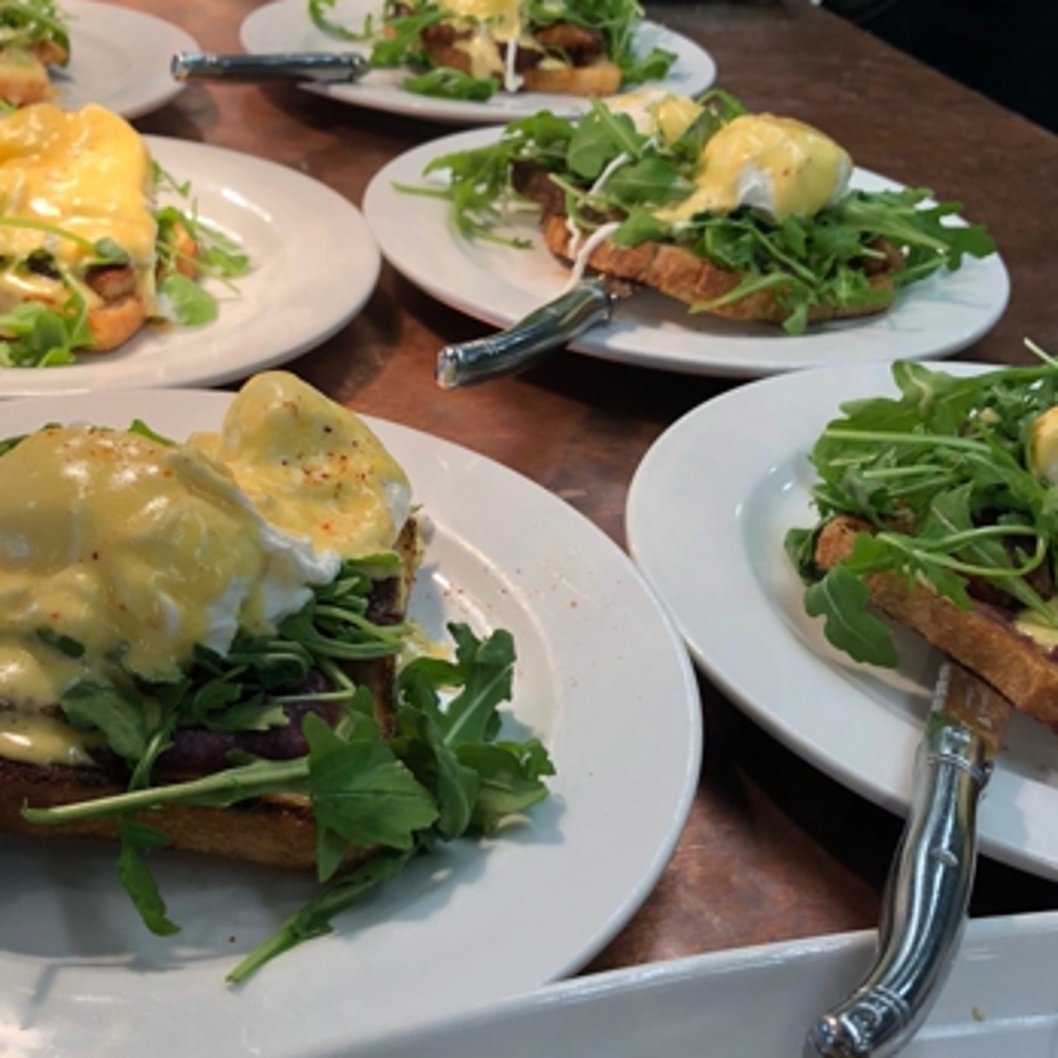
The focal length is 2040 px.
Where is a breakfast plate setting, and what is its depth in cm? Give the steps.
Pixel: (649, 311)
Edges: (375, 232), (971, 342)
Span in the image = √((971 − 375)² + (342 − 232)²) = 606 px
Physical span ≈ 24.7 cm
Depth = focal length × physical span / span in the image = 2040 × 24.7 / 606 = 83.1 cm
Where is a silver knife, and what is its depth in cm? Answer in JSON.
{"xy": [922, 883], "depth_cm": 48.7}
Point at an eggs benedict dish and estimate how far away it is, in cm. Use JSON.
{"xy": [168, 655], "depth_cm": 52.1}
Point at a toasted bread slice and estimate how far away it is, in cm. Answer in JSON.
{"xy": [190, 822], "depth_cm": 52.3}
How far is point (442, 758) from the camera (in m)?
0.516
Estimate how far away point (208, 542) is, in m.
0.525
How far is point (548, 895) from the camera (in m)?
0.496
